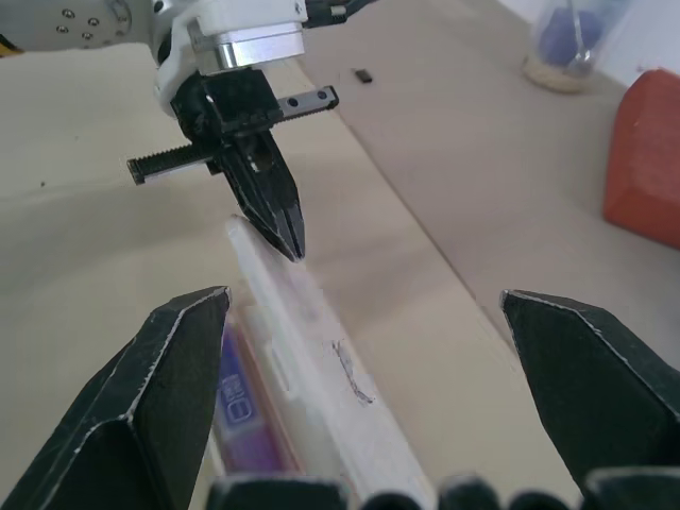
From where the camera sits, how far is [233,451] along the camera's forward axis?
0.232 metres

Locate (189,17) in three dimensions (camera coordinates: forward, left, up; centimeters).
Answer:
(16.5, 5.9, 9.5)

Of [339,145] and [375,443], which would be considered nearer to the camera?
[375,443]

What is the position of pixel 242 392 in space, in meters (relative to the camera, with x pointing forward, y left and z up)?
(0.247, 0.055, -0.081)

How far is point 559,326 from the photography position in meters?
0.080

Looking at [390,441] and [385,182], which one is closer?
[390,441]

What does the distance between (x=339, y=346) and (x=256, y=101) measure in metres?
0.133

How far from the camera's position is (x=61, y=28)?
218mm

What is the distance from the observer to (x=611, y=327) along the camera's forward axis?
7.1 cm

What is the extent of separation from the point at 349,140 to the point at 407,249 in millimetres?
146

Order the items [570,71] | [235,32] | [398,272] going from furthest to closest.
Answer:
[570,71], [398,272], [235,32]

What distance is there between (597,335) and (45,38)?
0.281 metres

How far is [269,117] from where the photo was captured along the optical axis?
0.711 feet

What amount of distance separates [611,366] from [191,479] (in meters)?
0.073

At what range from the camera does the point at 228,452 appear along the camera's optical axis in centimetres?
23.2

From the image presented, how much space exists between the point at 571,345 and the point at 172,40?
0.648 feet

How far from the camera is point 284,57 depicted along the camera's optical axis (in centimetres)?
17.6

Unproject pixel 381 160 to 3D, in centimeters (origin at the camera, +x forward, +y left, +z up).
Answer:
(41.1, -4.4, 9.2)

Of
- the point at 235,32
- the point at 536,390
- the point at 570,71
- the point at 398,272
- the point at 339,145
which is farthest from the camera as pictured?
the point at 570,71

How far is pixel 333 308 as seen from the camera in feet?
0.963

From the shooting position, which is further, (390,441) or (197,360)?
(390,441)

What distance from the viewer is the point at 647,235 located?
1.221 ft

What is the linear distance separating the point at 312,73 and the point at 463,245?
289 millimetres
